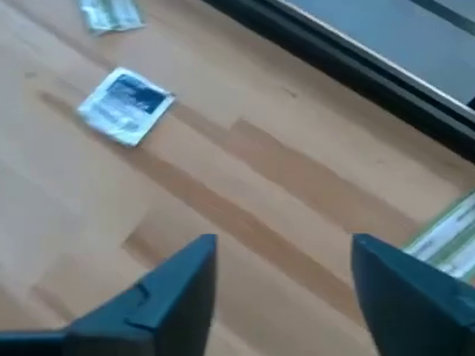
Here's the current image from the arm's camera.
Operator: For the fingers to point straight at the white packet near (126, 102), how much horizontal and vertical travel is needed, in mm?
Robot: left 98mm / up 17mm
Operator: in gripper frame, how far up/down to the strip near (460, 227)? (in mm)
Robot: down 59mm
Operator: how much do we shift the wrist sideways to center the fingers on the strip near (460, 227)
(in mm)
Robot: right 126mm
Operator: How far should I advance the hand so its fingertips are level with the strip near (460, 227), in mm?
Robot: 127mm
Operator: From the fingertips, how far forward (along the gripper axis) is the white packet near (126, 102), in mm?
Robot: 163mm
